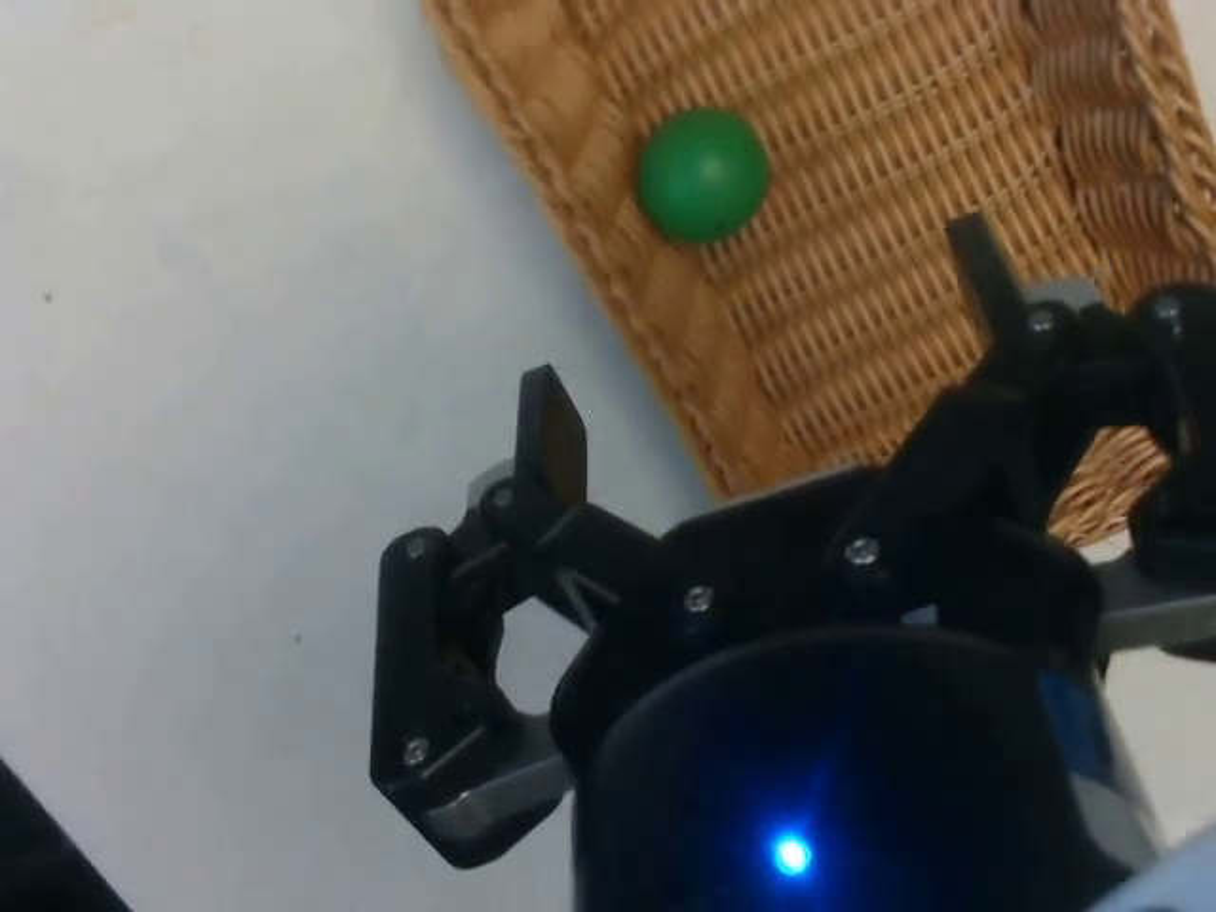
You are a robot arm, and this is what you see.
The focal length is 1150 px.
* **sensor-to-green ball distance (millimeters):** 377
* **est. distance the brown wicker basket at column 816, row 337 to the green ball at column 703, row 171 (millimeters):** 91
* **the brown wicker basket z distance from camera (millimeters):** 439
